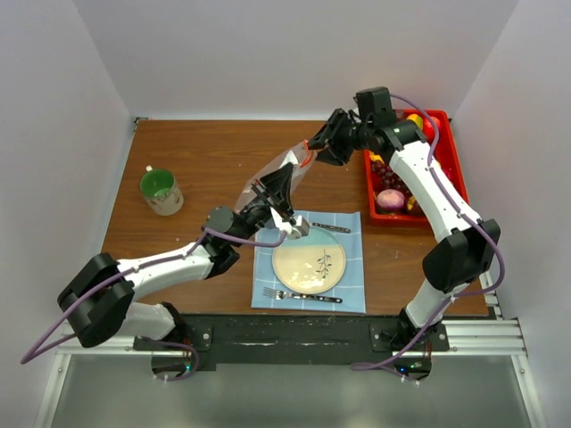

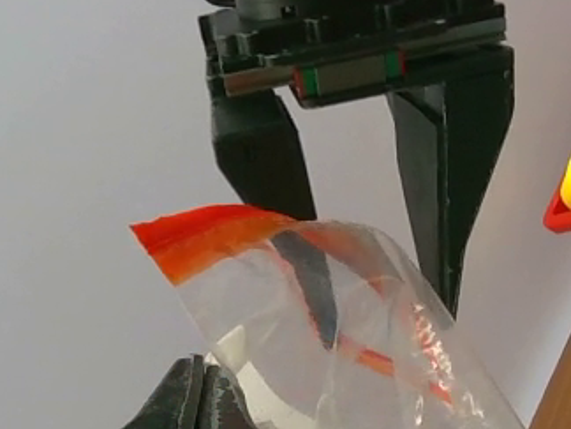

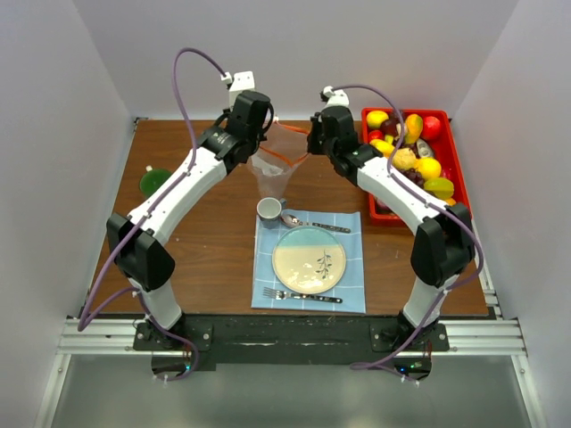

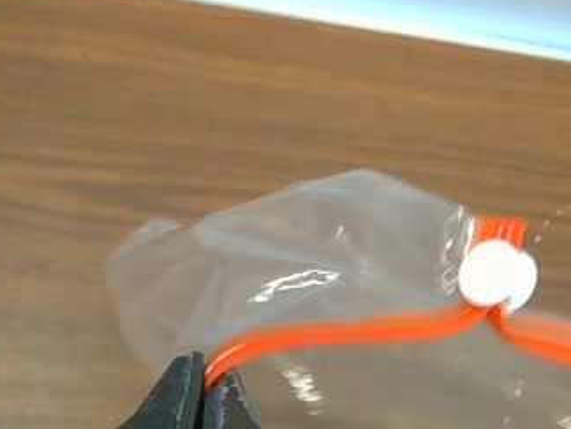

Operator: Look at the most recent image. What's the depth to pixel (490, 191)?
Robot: about 48.6 centimeters
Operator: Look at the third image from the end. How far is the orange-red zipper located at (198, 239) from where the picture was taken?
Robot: about 19.0 centimeters
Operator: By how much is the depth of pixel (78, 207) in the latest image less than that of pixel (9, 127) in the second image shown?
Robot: 16.6 centimeters
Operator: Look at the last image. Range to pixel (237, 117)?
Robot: about 47.8 centimeters
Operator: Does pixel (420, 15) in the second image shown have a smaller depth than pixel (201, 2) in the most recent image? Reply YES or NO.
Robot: YES
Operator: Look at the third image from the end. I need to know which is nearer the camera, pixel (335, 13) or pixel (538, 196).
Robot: pixel (335, 13)
